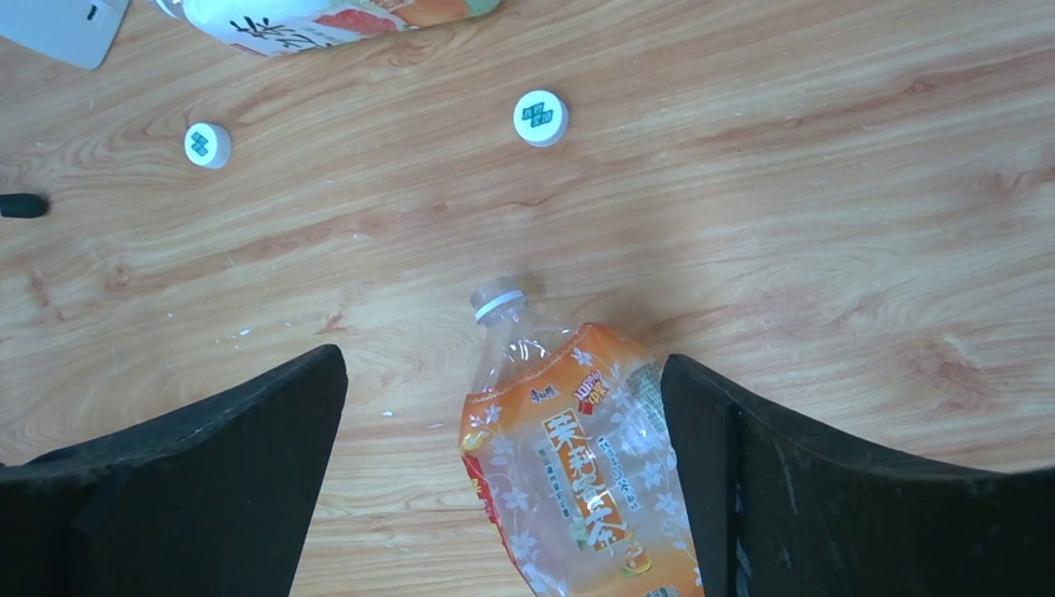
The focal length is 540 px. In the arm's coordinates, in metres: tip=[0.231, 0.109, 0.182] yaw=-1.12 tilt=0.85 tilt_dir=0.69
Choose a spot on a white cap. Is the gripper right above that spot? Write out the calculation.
White cap: at (540, 115)
Going straight down, the gripper lands at: (592, 309)
Error right in the image ≈ -0.027 m
Error up in the image ≈ 0.110 m
Image right, in the arm's axes = (cos(yaw), sin(yaw)) = (cos(-1.12), sin(-1.12)) = (0.436, -0.900)
Image up, in the arm's axes = (-sin(yaw), cos(yaw)) = (0.900, 0.436)
Move = error right * image right + error up * image up = -0.027 * (0.436, -0.900) + 0.110 * (0.900, 0.436) = (0.087, 0.072) m
Goal = tip + move = (0.231, 0.109) + (0.087, 0.072) = (0.318, 0.181) m
Length of the move = sqrt(0.087^2 + 0.072^2) = 0.113 m
Lined up (within 0.02 m)? 0.113 >= 0.02, so no
